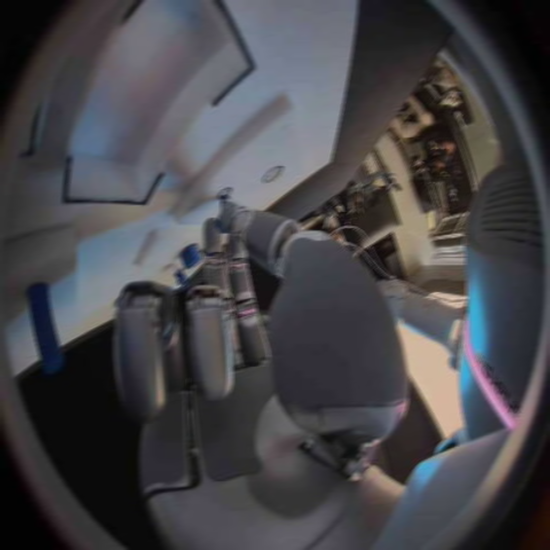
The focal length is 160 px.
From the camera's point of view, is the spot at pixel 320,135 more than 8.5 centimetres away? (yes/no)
yes

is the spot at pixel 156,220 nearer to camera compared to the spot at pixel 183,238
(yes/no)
yes

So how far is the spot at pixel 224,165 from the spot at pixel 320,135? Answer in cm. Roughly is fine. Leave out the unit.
11

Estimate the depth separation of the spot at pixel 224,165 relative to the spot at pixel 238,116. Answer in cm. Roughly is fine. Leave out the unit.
3

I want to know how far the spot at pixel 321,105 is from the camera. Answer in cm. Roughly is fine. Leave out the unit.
9

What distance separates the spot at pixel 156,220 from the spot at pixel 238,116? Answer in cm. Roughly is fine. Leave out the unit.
8

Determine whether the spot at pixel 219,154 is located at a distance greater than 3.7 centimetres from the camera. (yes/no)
yes

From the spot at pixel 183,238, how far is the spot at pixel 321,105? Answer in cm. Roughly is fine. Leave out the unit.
16

